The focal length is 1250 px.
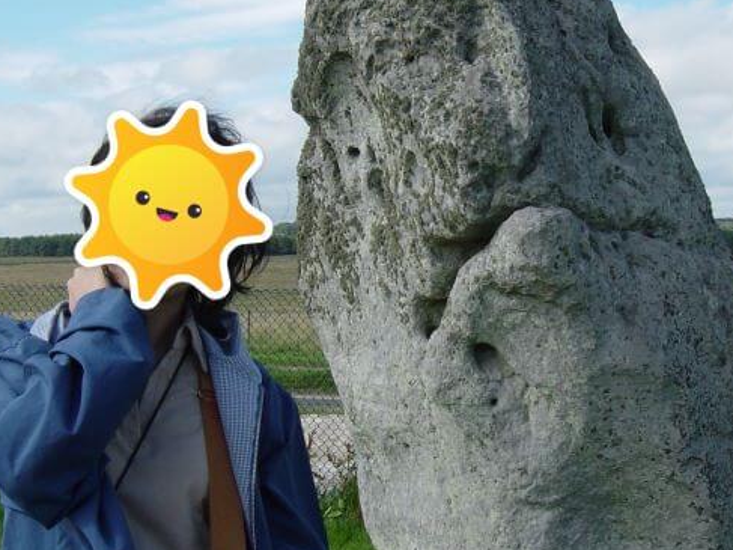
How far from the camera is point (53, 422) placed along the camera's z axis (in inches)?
103

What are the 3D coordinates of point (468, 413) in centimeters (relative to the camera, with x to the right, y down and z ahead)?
(54, 73, 665)

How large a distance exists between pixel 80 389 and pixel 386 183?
4.48 m

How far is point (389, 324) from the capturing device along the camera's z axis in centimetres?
715

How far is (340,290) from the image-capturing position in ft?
24.6

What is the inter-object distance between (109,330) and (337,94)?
4.71m

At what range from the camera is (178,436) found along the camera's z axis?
2.99m

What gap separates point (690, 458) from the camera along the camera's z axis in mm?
6530

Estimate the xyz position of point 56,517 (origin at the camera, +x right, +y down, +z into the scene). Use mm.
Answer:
(-666, 520, 2741)

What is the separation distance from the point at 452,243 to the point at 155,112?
12.6 ft

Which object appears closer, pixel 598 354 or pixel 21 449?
pixel 21 449

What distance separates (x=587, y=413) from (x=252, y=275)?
3.59 meters

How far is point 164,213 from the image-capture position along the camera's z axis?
272cm

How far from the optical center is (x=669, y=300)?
6.58m

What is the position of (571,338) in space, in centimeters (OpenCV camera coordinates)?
(103, 32, 627)

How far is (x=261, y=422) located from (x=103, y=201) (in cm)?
66

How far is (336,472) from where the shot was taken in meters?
10.6

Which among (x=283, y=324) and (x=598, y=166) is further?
(x=283, y=324)

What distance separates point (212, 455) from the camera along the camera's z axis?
2.95 metres

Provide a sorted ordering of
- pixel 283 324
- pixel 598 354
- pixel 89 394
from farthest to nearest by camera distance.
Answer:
pixel 283 324 > pixel 598 354 > pixel 89 394

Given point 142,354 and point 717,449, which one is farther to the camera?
point 717,449

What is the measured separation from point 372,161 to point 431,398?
4.54 feet

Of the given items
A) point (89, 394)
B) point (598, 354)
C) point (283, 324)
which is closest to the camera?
point (89, 394)
